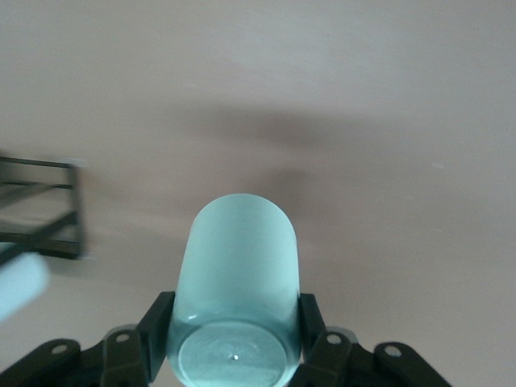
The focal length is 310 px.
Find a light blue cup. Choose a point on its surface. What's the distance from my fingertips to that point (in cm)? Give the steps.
Where the fingertips would meet: at (239, 308), depth ~ 16.4 cm
Light blue cup: at (234, 332), depth ~ 11.7 cm
Forward = object depth - fingertip depth = 11.7 - 16.4 = -4.7 cm
Right of the fingertips ~ 0.1 cm
Down from the fingertips ~ -0.8 cm
Distance = sqrt(forward**2 + right**2 + down**2) = sqrt((-4.7)**2 + 0.1**2 + (-0.8)**2) = 4.8 cm
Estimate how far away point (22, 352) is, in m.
0.499
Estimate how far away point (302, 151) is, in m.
0.350
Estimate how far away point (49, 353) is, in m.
0.102
